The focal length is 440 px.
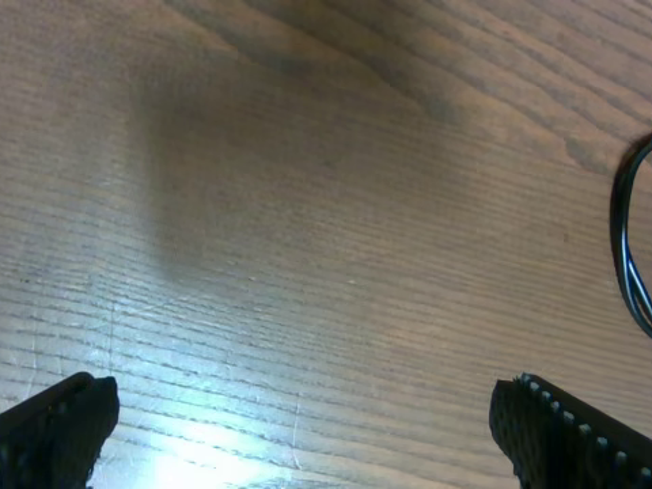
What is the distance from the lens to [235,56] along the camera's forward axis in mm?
184

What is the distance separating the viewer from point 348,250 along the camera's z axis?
8.05 inches

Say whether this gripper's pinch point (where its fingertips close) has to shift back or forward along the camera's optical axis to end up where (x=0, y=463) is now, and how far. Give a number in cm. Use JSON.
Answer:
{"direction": "back", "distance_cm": 2.9}

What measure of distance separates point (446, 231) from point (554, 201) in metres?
0.06

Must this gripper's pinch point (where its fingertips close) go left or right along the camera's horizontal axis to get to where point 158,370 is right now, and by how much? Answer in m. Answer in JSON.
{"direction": "left", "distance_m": 0.068}

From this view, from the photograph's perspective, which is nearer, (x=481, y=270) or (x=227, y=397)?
(x=227, y=397)

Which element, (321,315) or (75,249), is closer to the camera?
(75,249)

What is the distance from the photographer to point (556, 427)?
0.270 ft

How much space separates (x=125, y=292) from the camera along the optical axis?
18.2 cm

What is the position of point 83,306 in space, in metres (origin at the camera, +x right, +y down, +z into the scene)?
(-0.101, 0.026, 0.178)

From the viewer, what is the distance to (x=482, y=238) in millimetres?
221

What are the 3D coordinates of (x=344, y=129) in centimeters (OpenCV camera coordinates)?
(0.8, -5.1, 19.9)

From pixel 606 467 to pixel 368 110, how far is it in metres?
0.16

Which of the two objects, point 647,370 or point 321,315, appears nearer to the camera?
point 321,315

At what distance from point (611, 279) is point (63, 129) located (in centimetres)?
27.6

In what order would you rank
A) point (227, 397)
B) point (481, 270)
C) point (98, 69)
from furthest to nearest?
point (481, 270)
point (227, 397)
point (98, 69)

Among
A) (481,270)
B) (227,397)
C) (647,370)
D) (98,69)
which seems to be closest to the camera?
(98,69)

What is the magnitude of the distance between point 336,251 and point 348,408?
76 millimetres

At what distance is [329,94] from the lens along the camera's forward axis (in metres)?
0.20

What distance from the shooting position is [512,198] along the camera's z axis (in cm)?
22.3

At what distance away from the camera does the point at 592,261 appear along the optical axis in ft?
0.78

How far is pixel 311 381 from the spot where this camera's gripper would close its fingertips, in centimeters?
11.5

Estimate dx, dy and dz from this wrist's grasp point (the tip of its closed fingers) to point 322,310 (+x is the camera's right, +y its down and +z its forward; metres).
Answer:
(0.004, -0.004, 0.109)

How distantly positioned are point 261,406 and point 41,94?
0.16 m

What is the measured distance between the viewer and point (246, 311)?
0.642ft

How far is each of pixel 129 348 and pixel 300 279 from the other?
80 millimetres

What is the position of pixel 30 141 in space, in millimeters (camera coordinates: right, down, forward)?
(-117, -41, 168)
